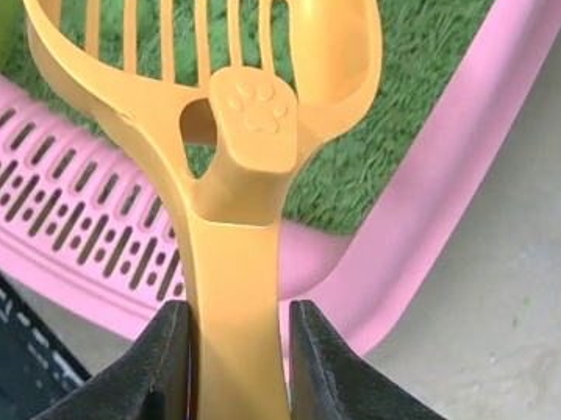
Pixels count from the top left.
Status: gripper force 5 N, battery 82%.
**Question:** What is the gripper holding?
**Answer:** The gripper is holding a yellow-orange slotted scoop by its handle.

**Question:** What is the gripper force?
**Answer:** The gripper force is 5 N.

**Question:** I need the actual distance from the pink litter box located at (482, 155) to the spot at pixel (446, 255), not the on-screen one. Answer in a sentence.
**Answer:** The segment joining the pink litter box located at (482, 155) and the spot at pixel (446, 255) has a length of 100 millimeters.

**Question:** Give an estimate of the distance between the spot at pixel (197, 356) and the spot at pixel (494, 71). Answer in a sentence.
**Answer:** Taking depth into account, the spot at pixel (197, 356) and the spot at pixel (494, 71) are 180 millimeters apart.

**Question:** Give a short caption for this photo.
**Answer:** Gripper with a scoop over a pink tray

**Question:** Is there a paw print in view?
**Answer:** Yes, there is.

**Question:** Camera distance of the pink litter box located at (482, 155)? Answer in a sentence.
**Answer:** Measured from the camera, the pink litter box located at (482, 155) is 299 millimeters away.

